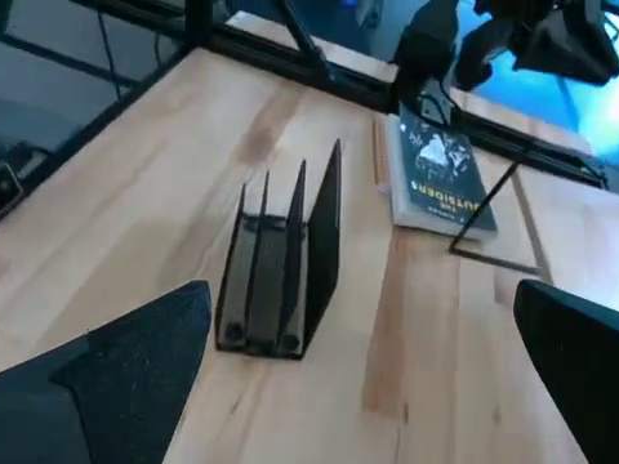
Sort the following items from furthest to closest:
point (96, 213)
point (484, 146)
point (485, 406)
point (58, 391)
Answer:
1. point (484, 146)
2. point (96, 213)
3. point (485, 406)
4. point (58, 391)

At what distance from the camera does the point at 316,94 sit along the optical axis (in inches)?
27.32

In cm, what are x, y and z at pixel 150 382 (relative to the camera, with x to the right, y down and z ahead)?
(-2.9, 2.8, 8.0)

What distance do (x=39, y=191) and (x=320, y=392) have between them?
353 mm

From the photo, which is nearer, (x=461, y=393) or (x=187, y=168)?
(x=461, y=393)

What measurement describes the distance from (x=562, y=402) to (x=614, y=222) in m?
0.70

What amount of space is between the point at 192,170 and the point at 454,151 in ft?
1.24

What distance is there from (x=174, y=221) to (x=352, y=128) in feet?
1.05

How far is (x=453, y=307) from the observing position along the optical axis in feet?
1.52

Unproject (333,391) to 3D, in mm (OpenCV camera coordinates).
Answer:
(22, 142, 375)

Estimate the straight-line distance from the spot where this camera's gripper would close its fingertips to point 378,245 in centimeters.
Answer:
39.8

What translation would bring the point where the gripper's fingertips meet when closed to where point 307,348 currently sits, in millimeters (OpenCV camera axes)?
(-18, 91, 288)

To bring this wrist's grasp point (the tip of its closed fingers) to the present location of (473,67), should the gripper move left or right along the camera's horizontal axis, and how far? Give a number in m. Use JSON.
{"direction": "right", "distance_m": 0.132}

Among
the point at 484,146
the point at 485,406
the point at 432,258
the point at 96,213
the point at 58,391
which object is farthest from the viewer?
the point at 484,146

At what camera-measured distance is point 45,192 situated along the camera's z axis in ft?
1.48

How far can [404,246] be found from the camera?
50.8cm

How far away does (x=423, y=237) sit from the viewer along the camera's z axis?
525 millimetres

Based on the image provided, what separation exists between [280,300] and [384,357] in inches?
4.58

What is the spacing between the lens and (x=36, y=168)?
18.07 inches

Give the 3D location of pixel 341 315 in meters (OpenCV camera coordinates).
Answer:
(0.033, 0.084, 0.427)

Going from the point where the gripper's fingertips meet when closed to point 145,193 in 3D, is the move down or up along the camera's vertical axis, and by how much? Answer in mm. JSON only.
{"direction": "up", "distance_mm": 61}

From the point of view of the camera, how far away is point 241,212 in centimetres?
48.7

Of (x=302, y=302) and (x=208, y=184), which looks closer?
(x=302, y=302)

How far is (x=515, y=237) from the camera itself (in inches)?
22.14

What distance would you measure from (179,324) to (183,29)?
0.73 m

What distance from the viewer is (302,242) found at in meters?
0.47

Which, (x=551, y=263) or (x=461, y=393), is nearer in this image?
(x=461, y=393)
